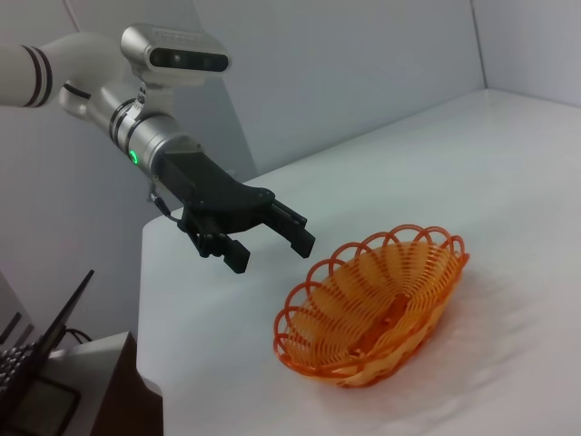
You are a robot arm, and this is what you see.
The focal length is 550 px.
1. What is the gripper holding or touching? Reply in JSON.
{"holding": null, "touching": null}
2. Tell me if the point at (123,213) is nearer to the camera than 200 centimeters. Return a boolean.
True
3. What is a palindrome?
A palindrome is a word or phrase that reads the same forwards and backwards, such as "level".
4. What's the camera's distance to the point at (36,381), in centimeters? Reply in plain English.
Along the camera's viewing axis, the point at (36,381) is 84.6 centimeters out.
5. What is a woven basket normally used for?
It is normally used for holding or carrying things such as fruit or bread.
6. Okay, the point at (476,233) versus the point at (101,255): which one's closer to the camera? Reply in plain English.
Looking at the point at (476,233) and the point at (101,255), what sits nearer the lens is the point at (476,233).
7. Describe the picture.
A robot arm with a black gripper and a mounted camera reaches over a white table towards an orange woven basket with a looped rim.
